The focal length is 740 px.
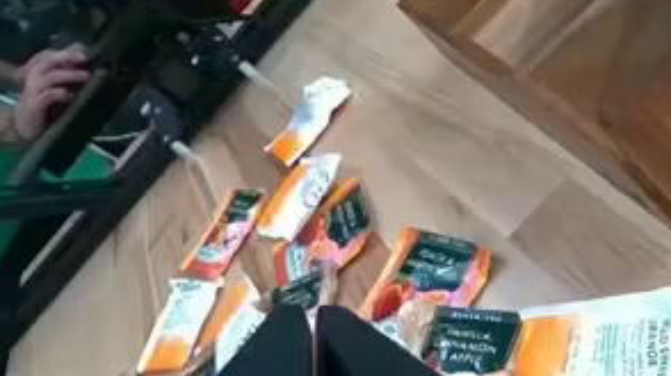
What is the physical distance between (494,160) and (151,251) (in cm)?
34.8

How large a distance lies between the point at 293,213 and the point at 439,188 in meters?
0.12

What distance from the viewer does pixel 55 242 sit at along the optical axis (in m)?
0.79

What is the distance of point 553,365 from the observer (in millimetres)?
272

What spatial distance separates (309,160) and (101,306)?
0.26 m

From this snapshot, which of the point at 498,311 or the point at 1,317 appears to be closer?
the point at 498,311

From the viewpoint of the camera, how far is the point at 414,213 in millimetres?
410

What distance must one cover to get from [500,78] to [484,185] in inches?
2.32

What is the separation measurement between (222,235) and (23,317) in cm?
36.6

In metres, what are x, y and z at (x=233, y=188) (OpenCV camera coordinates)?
(-0.083, 0.000, 0.597)

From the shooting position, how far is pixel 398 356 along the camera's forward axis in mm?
87

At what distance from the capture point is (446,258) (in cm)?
35.6

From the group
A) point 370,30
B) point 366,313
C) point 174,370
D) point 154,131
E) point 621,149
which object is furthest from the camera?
point 154,131

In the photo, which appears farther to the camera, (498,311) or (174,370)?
(174,370)

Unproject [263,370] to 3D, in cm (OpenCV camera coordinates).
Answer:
(-0.8, 2.0, 8.1)

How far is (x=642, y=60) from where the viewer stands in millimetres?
315

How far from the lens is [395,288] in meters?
0.36

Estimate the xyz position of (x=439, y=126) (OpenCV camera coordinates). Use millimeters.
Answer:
(58, -35, 444)

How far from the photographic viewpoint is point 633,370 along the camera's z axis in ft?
0.82

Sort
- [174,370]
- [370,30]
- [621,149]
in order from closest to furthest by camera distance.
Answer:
[621,149], [174,370], [370,30]

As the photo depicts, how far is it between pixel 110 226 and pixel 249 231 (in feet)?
0.97

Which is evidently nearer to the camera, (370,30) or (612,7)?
(612,7)

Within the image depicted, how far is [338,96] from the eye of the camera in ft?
1.81
